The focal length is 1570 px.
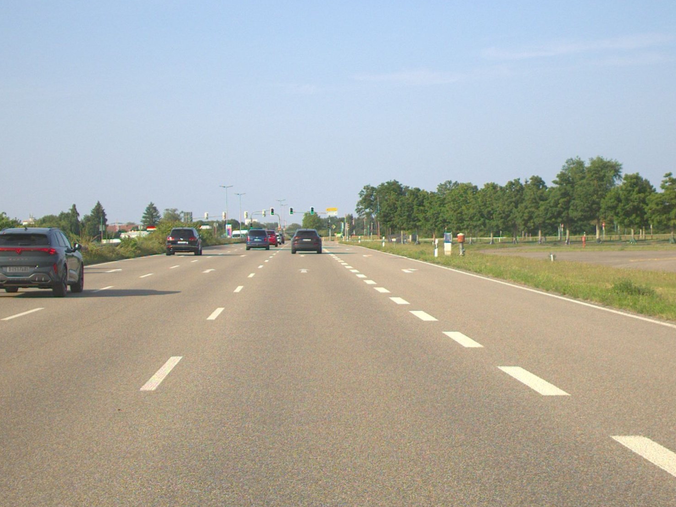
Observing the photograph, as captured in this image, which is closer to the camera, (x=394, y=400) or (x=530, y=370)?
(x=394, y=400)

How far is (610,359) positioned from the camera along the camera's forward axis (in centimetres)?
1882

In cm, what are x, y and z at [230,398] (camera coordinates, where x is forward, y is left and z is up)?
(1437, 99, -133)

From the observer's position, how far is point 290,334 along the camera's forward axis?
23.4 meters

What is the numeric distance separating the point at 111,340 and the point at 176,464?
11.6m

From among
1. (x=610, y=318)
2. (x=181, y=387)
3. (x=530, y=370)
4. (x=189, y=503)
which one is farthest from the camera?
(x=610, y=318)

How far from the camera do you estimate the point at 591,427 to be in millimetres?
12329

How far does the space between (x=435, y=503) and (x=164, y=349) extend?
37.7 feet

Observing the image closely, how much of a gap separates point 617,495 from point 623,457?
5.21ft

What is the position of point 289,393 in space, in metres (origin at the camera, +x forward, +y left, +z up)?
(14.84, 0.46, -1.32)

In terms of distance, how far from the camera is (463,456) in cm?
1076

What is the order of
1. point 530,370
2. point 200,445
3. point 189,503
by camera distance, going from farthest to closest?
point 530,370
point 200,445
point 189,503

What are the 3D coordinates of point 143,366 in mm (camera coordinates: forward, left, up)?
(17662, 2192, -1263)

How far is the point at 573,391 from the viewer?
587 inches

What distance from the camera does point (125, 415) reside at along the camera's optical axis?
13.1 metres

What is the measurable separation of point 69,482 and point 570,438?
3.94 metres

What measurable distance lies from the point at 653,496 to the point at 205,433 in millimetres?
3945

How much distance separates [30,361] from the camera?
1851cm

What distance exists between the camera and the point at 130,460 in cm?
1050

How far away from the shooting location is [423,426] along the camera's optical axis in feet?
40.5

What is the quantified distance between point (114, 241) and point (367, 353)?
57469 millimetres

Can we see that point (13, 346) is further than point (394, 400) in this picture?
Yes
